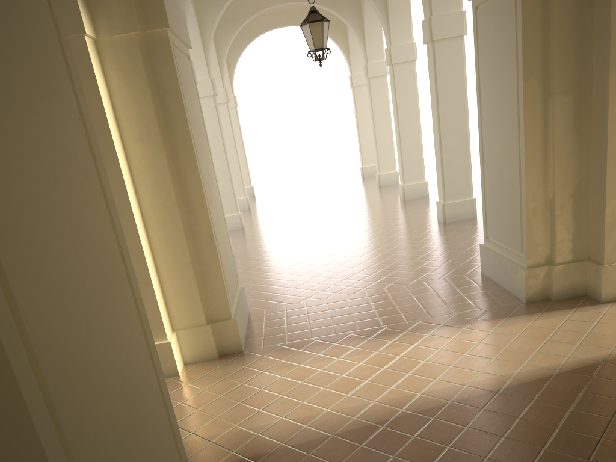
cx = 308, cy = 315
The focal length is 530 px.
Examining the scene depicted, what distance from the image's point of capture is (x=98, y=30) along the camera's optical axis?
5149mm

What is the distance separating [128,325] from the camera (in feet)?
8.88

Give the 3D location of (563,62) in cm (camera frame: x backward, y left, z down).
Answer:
(-551, -267, -264)

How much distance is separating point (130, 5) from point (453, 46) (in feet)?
23.7

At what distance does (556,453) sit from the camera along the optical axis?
3733 mm

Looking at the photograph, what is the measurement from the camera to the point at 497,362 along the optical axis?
16.9 feet

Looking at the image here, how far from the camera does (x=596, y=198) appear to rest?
5883 millimetres

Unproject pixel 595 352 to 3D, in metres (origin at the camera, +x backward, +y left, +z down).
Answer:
(-5.01, -2.73, 0.35)

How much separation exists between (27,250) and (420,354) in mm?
4386

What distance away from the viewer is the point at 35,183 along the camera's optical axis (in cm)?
197

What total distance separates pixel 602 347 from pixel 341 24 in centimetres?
1914

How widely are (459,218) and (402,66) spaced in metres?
5.16

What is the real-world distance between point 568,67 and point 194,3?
1074 cm

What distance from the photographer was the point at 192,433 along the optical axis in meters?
4.81

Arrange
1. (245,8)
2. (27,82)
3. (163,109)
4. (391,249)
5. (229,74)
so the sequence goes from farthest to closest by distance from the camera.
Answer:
(229,74)
(245,8)
(391,249)
(163,109)
(27,82)

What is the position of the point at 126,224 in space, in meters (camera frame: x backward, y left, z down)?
(-5.52, 1.91, -0.95)

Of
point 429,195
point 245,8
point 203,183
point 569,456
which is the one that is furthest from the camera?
point 245,8

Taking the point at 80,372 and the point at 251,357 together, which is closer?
the point at 80,372

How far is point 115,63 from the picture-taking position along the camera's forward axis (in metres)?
5.29

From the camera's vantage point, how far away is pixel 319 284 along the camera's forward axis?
860cm

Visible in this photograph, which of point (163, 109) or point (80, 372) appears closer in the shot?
point (80, 372)

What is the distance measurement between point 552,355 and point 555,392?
710mm

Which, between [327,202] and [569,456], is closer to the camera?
[569,456]
